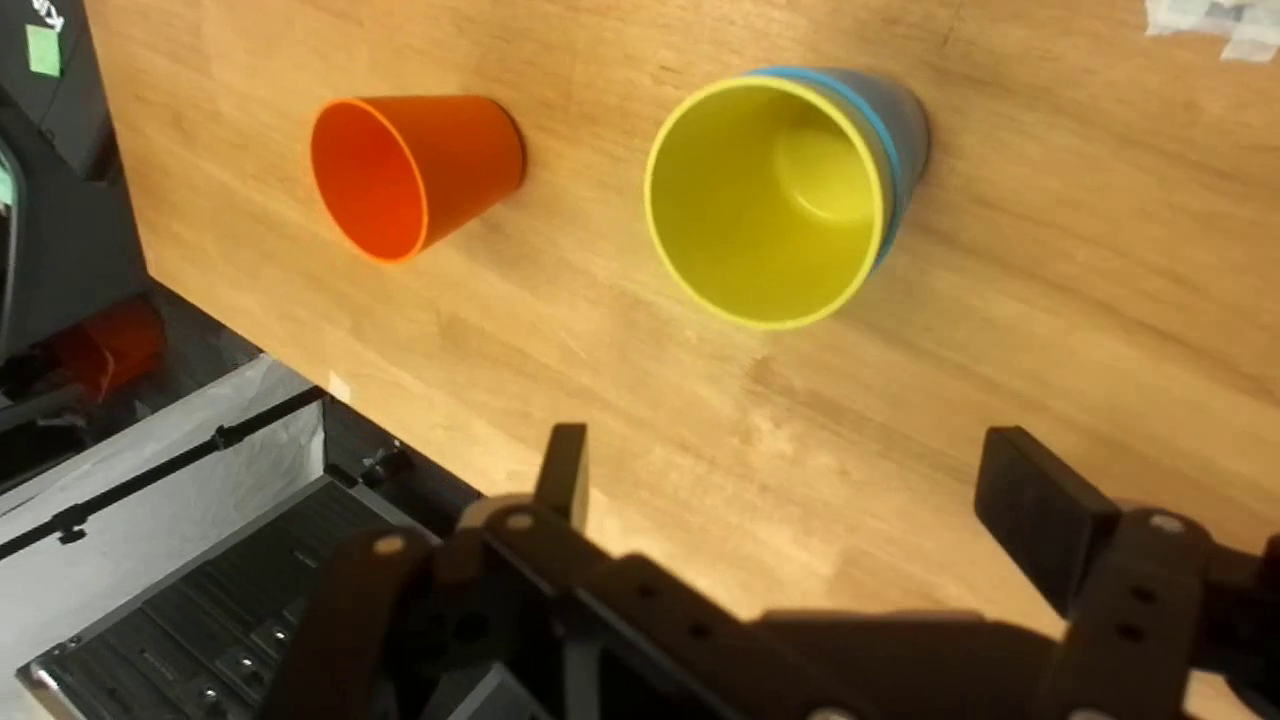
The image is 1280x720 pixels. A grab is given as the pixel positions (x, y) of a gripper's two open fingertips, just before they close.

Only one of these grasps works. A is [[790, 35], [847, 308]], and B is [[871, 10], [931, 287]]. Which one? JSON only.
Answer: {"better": "A", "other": "slips"}

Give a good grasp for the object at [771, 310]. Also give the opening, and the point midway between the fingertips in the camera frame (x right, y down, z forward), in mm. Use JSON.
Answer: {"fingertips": [[783, 50], [902, 240]], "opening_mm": 90, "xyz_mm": [82, -88, 296]}

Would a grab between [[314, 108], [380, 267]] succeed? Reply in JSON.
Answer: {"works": false, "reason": "slips"}

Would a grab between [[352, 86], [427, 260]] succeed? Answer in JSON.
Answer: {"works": true}

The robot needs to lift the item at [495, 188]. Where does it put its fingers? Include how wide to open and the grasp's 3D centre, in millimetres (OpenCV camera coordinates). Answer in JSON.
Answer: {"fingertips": [[370, 77], [442, 257]], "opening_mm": 90, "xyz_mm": [-115, -96, 363]}

